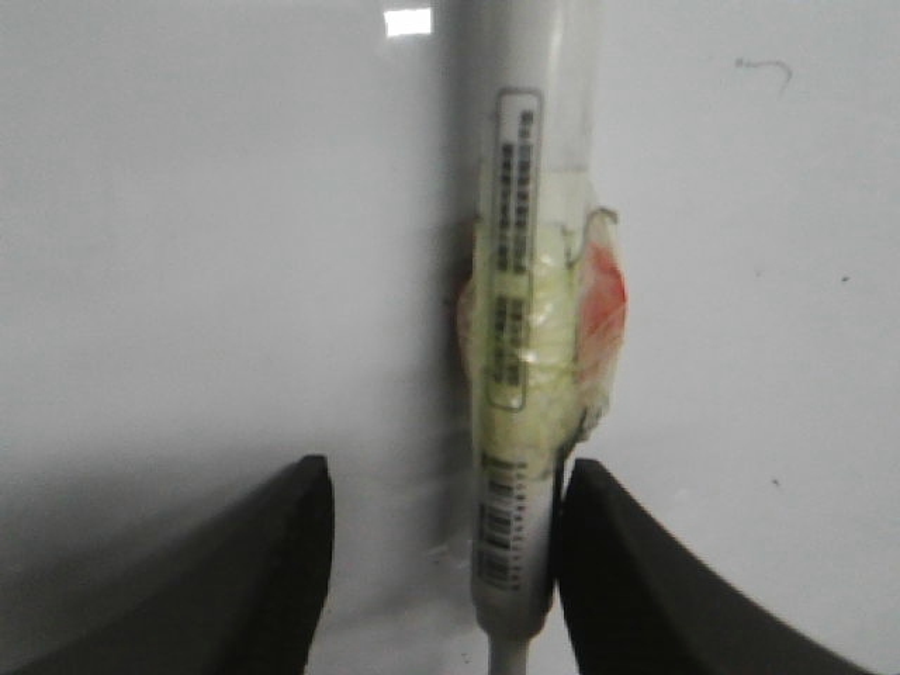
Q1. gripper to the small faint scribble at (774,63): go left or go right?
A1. right

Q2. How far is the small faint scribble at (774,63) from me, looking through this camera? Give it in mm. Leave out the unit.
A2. 116

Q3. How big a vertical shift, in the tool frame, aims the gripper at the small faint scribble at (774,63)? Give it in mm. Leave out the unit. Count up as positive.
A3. 69

